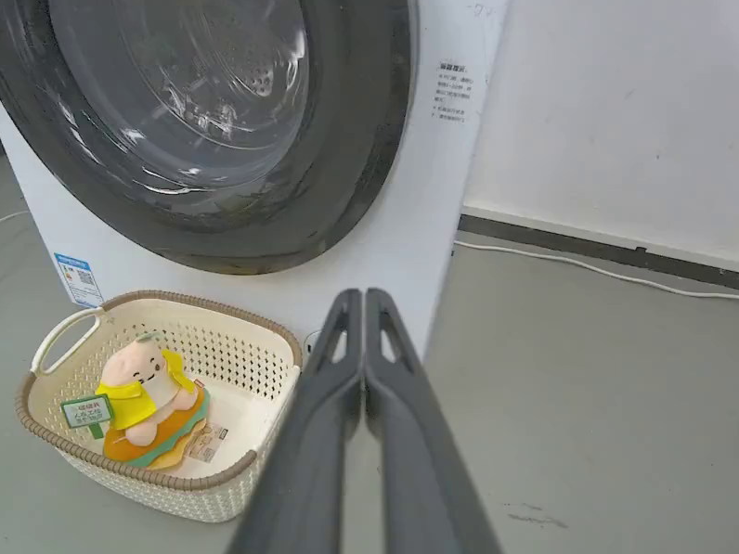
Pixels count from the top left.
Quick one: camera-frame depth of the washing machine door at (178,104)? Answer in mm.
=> 533 millimeters
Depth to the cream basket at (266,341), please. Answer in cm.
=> 61.5 centimeters
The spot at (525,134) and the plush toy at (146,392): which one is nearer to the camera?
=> the plush toy at (146,392)
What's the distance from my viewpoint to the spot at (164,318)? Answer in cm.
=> 64.4 centimeters
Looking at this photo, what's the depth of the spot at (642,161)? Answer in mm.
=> 881 millimeters
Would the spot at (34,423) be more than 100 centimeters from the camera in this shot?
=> no
